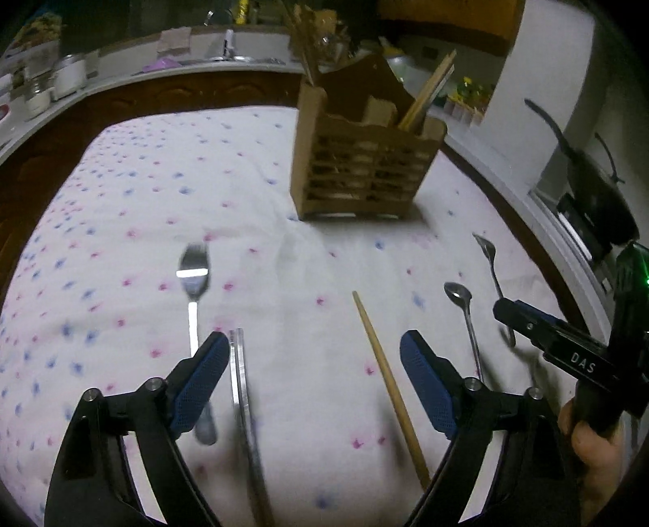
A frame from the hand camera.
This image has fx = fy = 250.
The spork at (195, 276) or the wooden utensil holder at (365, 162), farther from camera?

My answer is the wooden utensil holder.

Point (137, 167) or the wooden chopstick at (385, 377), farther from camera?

My answer is point (137, 167).

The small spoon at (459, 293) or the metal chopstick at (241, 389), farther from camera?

My answer is the small spoon.

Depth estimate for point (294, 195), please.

0.273 meters from the camera.

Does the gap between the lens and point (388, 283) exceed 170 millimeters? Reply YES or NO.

YES

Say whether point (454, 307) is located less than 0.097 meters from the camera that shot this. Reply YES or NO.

NO

